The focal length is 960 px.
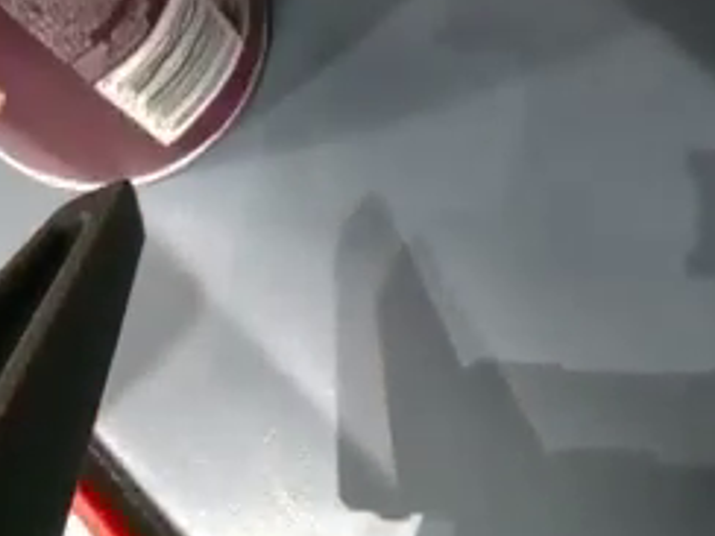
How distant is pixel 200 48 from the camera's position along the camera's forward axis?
0.642 ft

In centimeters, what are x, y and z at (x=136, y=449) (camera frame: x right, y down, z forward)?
(-4.7, 3.9, 21.2)

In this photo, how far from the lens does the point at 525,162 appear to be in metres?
0.205

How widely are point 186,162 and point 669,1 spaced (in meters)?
0.114

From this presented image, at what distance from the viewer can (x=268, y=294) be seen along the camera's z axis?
21.2 centimetres

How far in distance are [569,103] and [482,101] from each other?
19mm

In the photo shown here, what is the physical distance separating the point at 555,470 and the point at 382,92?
9.0cm

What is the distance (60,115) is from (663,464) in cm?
13.4

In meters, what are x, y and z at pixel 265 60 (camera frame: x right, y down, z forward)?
(-0.021, -0.048, 0.222)

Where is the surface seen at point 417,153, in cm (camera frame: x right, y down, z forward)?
(1.4, -2.5, 21.0)

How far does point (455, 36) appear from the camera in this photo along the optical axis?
0.214m

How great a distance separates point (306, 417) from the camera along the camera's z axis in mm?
205

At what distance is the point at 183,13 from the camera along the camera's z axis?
0.606 ft

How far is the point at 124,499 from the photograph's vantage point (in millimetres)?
209

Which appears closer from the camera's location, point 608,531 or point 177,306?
point 608,531

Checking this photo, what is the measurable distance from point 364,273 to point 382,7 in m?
0.062

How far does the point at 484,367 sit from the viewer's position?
198mm

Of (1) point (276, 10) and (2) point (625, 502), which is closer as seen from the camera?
(2) point (625, 502)

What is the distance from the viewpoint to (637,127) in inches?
7.92

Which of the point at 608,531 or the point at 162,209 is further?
the point at 162,209

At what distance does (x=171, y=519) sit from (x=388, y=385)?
0.177 feet
